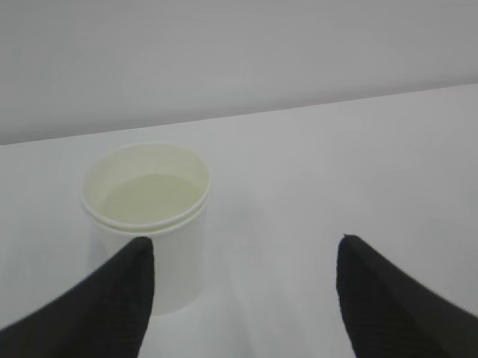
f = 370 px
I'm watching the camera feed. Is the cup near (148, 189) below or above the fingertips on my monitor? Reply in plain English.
In the image, the cup near (148, 189) is above the fingertips.
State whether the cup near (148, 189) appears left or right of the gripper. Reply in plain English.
For alignment with the cup near (148, 189), the direction of travel is left.
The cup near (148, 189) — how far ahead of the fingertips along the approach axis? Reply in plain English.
Ignoring sideways offset, the cup near (148, 189) is ahead of the fingertips along the approach axis by 10.5 cm.
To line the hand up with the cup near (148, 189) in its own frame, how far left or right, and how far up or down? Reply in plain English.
To center the cup near (148, 189) on the tool axis, the gripper moves 5.9 cm to the left and 2.2 cm down.
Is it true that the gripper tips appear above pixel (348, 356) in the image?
Yes.
